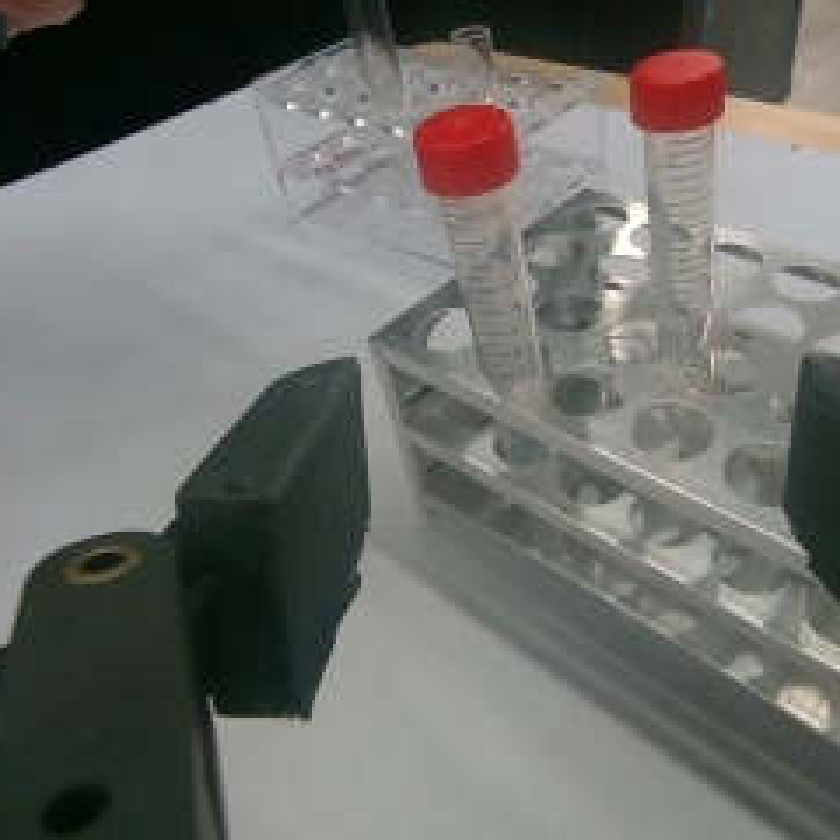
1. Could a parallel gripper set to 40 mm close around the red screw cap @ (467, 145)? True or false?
True
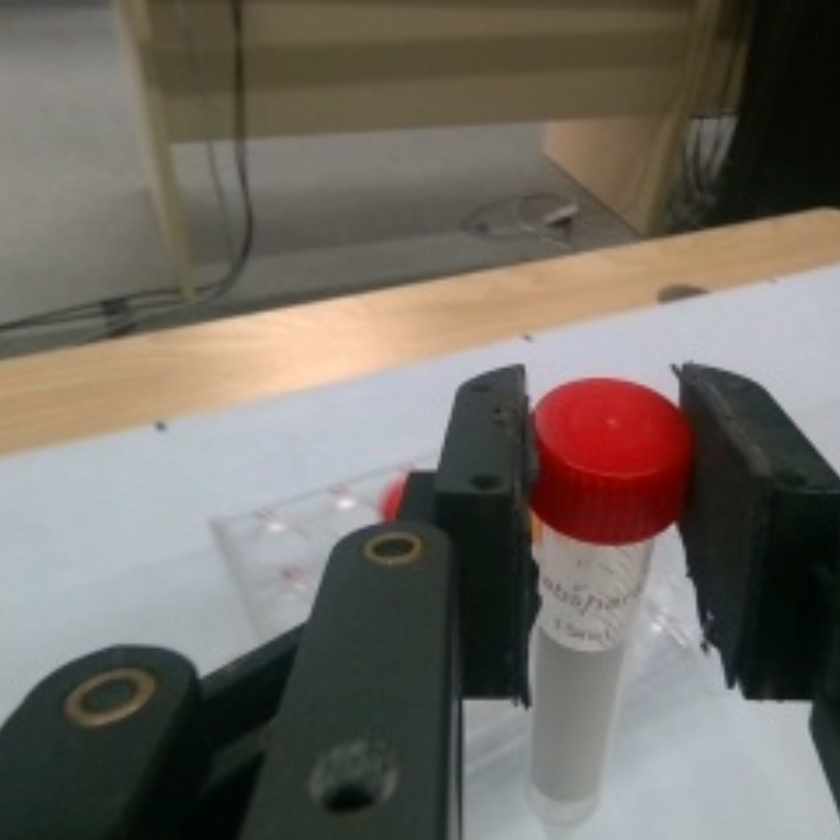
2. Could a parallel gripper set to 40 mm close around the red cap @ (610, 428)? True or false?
True
